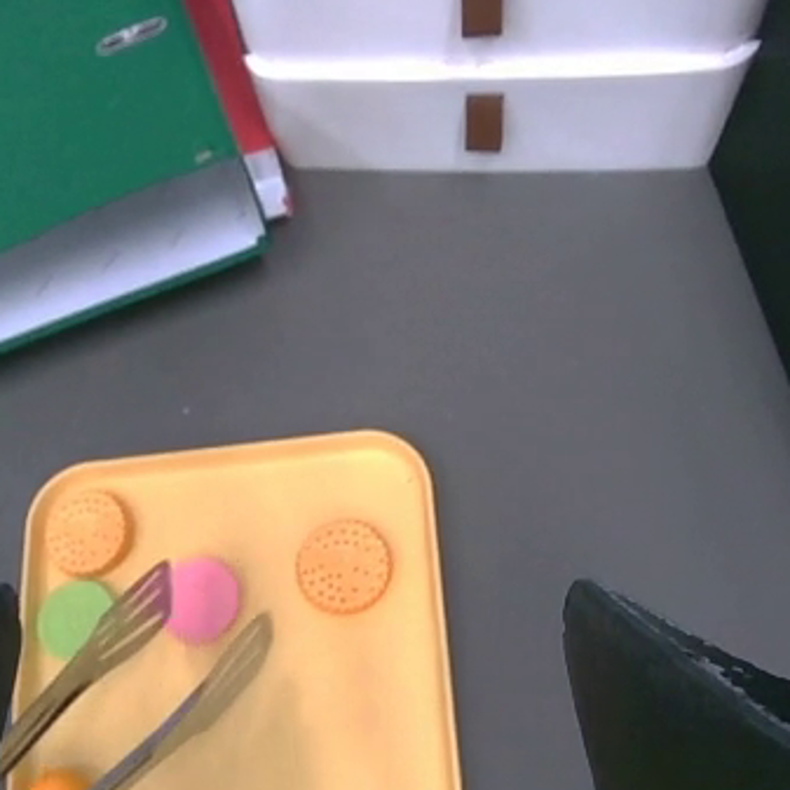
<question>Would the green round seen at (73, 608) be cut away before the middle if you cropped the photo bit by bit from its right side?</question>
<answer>no</answer>
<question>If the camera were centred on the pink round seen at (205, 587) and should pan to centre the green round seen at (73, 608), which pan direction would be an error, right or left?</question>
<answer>right</answer>
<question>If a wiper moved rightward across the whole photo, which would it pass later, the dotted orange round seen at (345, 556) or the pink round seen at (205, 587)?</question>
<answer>the dotted orange round</answer>
